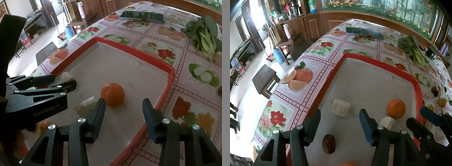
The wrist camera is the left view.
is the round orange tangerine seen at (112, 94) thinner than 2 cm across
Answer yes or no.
no
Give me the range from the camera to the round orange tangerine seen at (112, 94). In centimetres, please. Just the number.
14.2
